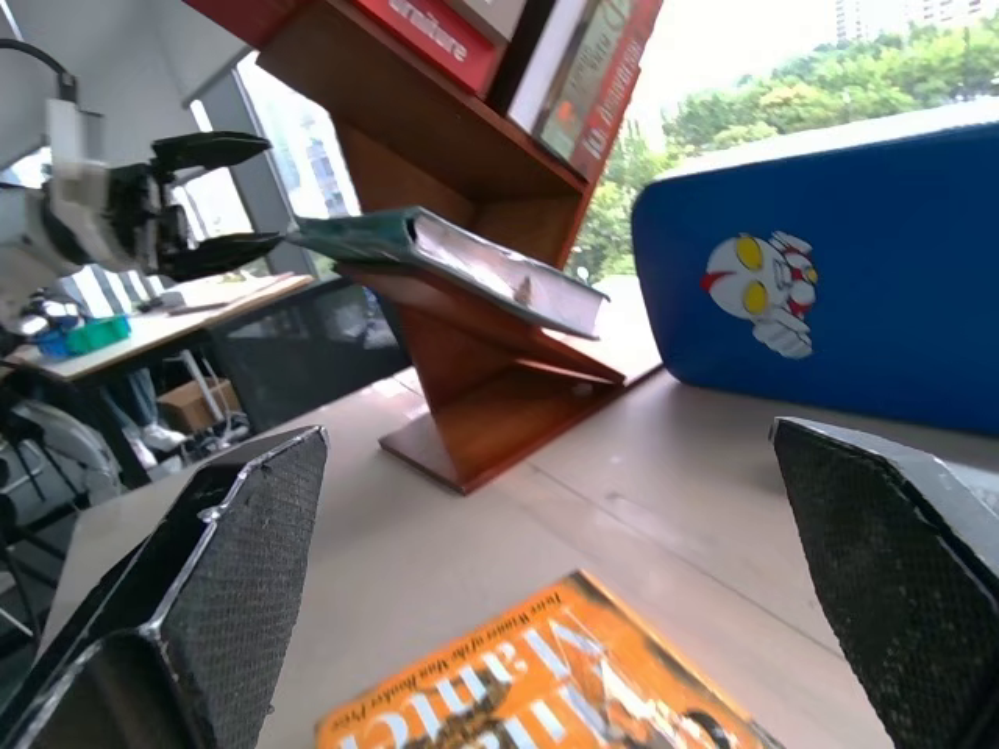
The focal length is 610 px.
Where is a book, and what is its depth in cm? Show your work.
Location: (547, 297)
Endpoints: (330, 218), (600, 306)
Span in pixels = sqrt((600 - 330)^2 + (306 - 218)^2) = 284 px
Real span: about 20.5 cm
Depth = focal length * real span / span in pixels = 610 * 20.5 / 284 = 44.0 cm
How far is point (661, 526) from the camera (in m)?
0.346
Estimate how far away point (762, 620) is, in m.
0.265
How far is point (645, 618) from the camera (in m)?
0.281
